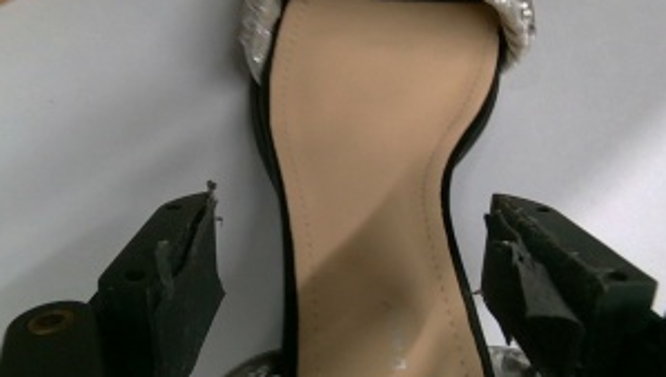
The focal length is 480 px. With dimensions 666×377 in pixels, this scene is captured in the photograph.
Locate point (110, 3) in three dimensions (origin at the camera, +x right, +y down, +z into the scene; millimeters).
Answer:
(-77, -64, 164)

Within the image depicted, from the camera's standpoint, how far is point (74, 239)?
0.14 m

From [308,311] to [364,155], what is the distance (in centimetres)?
5.1

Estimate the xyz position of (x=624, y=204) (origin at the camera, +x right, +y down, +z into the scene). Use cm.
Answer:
(11.0, 0.6, 18.6)

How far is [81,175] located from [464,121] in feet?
0.40

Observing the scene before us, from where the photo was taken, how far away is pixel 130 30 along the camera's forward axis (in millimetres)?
163

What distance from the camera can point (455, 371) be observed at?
109 mm

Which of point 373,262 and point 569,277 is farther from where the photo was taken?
point 373,262

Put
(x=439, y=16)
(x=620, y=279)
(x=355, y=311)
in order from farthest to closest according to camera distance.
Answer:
(x=439, y=16)
(x=355, y=311)
(x=620, y=279)

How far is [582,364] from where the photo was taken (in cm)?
7.2

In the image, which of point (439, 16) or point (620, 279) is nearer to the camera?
point (620, 279)

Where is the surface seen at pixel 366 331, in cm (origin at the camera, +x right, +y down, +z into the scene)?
(0.8, 3.3, 11.1)

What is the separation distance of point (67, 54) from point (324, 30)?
85 millimetres

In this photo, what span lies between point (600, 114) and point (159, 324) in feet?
0.62

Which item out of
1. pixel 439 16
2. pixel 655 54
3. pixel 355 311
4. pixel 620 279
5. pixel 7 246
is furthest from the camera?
pixel 655 54

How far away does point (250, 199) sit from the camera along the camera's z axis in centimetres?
15.5

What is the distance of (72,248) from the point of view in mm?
141

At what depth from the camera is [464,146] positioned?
0.15 metres

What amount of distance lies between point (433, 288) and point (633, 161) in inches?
4.90

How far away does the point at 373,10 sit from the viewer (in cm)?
16.6

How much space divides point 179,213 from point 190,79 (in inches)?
3.41

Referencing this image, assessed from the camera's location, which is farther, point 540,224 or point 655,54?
point 655,54

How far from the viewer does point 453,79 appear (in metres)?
0.16
